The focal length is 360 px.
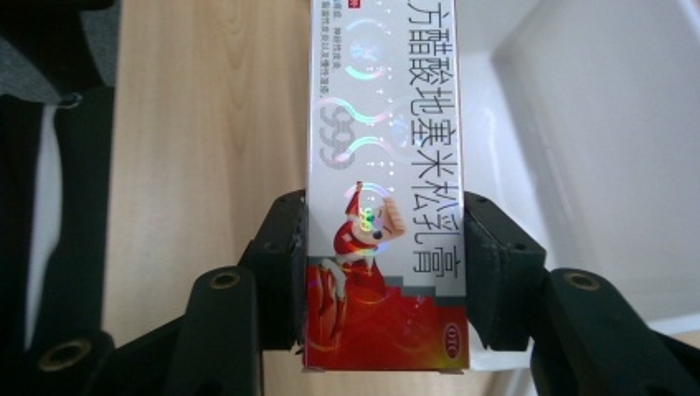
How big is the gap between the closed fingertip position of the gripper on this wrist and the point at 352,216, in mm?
22

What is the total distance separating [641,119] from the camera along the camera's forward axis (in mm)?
224

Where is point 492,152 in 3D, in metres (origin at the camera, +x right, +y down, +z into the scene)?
(0.118, -0.037, 0.296)

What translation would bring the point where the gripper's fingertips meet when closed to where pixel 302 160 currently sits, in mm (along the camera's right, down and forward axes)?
(-46, -36, 173)

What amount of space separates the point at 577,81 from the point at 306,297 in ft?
0.912

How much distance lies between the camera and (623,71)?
23.2 centimetres

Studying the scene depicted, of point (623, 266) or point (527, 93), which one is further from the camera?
point (527, 93)

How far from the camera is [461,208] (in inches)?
3.61

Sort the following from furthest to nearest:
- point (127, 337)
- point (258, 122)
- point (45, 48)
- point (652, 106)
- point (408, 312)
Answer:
point (45, 48), point (258, 122), point (127, 337), point (652, 106), point (408, 312)

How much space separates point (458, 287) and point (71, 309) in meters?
0.339

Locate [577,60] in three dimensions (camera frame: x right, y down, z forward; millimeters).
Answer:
(169, -102, 264)

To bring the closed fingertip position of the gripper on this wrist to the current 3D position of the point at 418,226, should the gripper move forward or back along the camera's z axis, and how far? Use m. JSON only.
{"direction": "back", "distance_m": 0.022}

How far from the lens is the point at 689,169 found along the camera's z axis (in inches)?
7.79

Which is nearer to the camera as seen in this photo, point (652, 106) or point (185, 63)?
point (652, 106)

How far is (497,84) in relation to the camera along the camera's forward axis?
0.314m

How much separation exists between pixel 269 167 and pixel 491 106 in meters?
0.194

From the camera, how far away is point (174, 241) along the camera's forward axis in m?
0.259

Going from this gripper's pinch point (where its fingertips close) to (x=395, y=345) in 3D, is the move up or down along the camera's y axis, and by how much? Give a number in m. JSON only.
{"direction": "down", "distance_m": 0.029}

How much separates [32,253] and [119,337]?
13.9 cm

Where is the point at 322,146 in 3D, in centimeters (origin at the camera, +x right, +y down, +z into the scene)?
(-0.7, -1.4, 9.6)

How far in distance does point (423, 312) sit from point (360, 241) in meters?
0.023

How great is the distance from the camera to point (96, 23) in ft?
1.242

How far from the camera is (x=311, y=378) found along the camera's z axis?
0.784 feet

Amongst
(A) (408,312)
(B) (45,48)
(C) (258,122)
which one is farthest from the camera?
(B) (45,48)

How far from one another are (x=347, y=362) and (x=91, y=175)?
356 millimetres

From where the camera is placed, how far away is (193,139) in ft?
0.932
